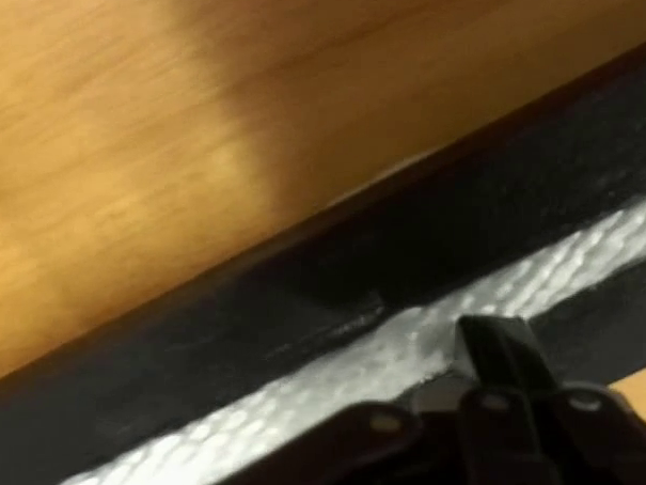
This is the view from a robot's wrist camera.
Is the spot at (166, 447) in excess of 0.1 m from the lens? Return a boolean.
True

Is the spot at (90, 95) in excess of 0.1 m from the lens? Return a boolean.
True

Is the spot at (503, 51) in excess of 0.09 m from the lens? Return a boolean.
True

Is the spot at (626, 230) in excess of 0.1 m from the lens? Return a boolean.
True

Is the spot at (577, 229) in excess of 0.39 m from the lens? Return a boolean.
False

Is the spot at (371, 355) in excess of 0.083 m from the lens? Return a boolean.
True

